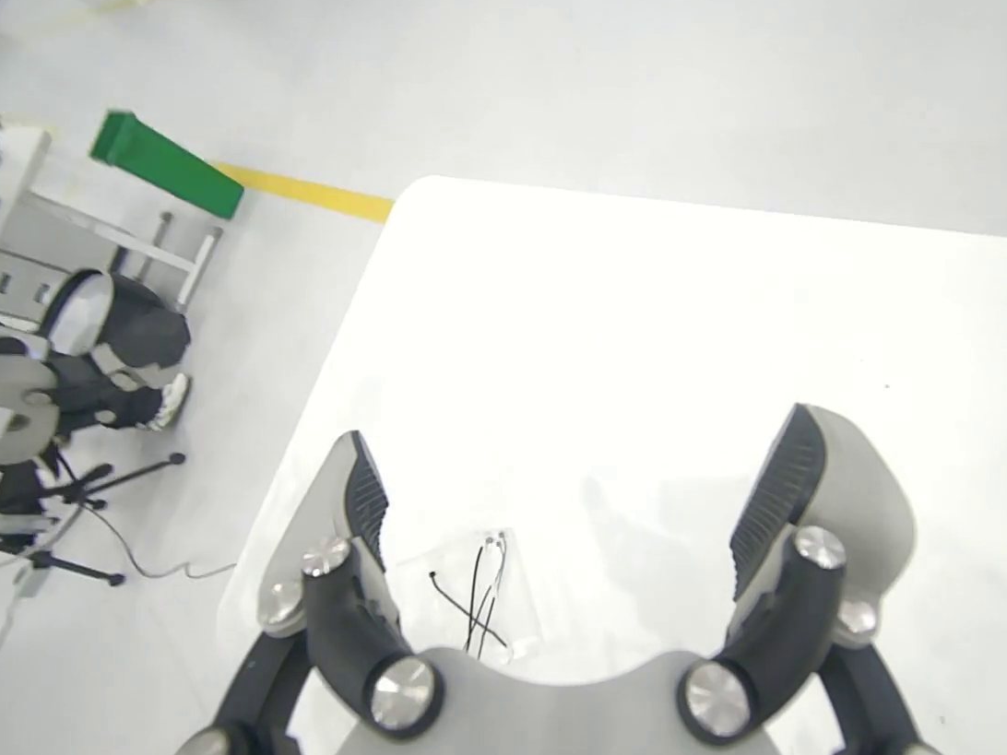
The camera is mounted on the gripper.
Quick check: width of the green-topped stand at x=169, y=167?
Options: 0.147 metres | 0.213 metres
0.213 metres
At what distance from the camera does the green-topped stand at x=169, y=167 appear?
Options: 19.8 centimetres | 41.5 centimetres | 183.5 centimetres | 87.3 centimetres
183.5 centimetres
